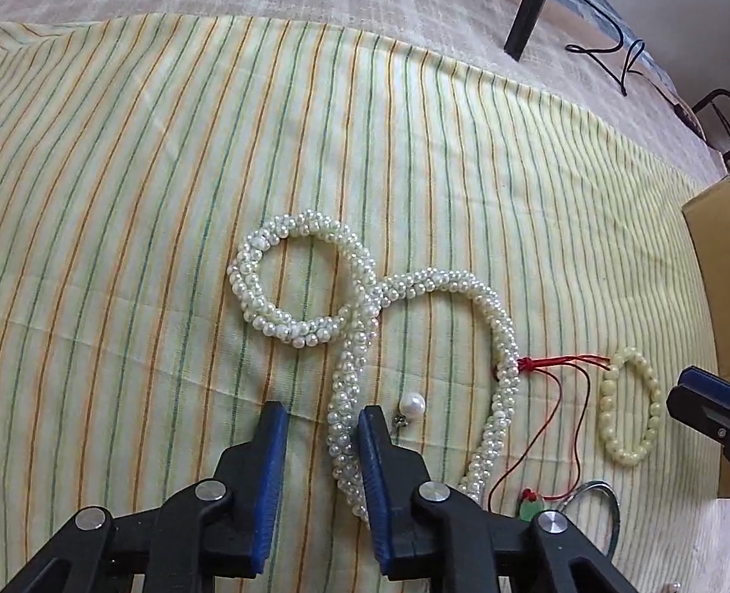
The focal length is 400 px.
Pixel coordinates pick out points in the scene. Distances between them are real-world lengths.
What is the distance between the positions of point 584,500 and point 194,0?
32.5 centimetres

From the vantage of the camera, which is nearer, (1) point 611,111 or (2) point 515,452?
(2) point 515,452

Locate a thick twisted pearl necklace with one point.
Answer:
[356, 322]

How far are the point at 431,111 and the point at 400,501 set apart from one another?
0.171 m

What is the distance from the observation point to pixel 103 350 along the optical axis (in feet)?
0.332

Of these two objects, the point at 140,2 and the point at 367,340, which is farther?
the point at 140,2

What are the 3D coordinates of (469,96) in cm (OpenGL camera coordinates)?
(6.1, 11.2, -19.7)

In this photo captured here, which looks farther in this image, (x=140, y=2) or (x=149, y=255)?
(x=140, y=2)

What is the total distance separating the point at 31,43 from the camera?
120mm

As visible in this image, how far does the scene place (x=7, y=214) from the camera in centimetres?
9.9

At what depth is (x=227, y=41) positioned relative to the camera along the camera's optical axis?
0.511ft

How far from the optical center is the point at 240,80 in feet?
0.491

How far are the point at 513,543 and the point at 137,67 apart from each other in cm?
21.3

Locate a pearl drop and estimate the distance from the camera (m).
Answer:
[411,405], 0.128 m

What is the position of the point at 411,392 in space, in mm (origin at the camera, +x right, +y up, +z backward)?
(16, -32, -131)

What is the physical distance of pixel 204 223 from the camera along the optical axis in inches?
4.89

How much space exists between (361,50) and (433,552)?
0.701ft

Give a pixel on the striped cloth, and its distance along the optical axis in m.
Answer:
(61,232), 0.105 m

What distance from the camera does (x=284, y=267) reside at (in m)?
0.130

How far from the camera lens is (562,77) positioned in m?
0.258
